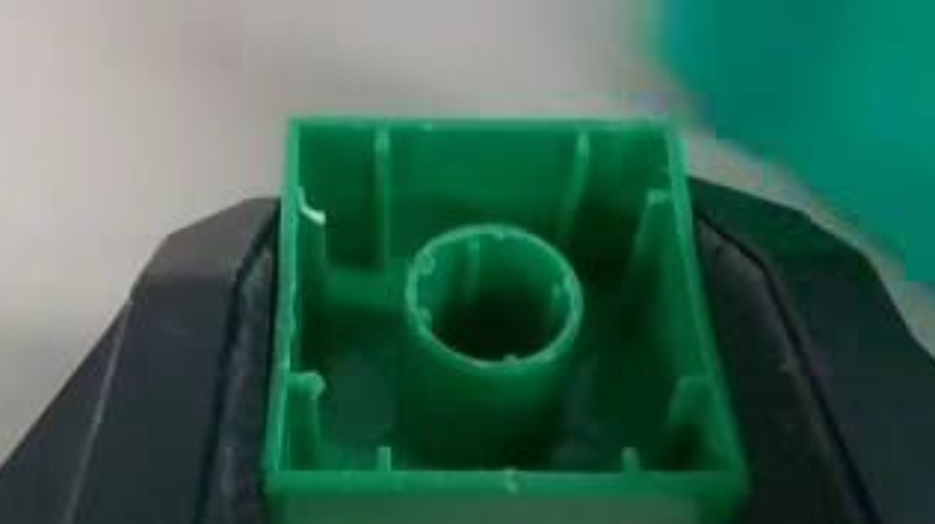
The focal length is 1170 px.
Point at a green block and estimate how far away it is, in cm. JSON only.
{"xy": [539, 481], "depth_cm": 7.0}
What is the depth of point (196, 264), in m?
0.075
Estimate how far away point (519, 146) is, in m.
0.087
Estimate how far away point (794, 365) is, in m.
0.066
